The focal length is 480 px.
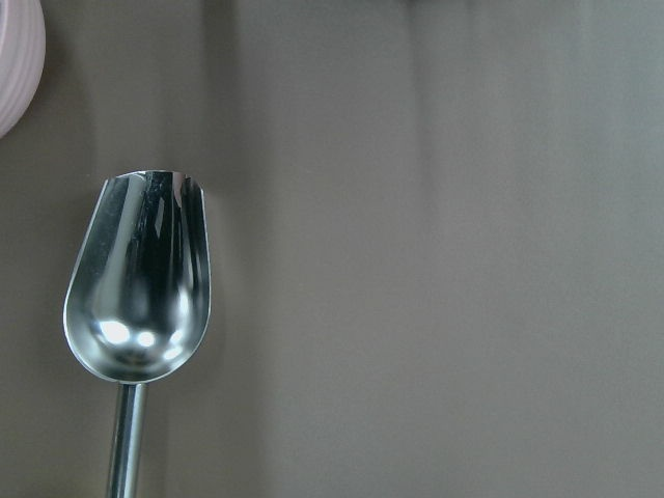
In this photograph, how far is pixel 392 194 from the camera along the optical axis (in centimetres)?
35.4

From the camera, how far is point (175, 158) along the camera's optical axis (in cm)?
35.4

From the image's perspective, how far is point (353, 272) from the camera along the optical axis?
14.05 inches

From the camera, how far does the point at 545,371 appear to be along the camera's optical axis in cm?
35.9

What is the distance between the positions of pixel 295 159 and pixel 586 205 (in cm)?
21.7

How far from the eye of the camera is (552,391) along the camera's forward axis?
1.180ft

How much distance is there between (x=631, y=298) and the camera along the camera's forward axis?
1.165 feet

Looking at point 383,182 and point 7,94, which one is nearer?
point 7,94

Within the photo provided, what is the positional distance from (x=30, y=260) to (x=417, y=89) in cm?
31.4

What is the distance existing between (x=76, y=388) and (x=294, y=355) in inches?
6.59

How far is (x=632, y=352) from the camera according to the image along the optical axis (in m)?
0.36

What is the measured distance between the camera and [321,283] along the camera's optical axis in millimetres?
358

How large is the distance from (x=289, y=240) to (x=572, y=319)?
21.8 cm

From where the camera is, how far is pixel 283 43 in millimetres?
349

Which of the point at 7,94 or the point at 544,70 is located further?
the point at 544,70

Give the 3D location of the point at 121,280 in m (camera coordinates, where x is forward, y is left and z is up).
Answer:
(0.321, 0.141, -0.022)

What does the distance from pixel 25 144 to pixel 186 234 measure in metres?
0.14

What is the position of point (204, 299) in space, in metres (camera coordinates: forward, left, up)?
(0.331, 0.089, -0.036)

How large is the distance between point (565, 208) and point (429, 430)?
7.64 inches

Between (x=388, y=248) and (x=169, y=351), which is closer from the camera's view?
(x=169, y=351)

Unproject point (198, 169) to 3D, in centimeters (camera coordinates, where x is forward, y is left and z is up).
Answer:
(35.4, 9.9, 5.7)
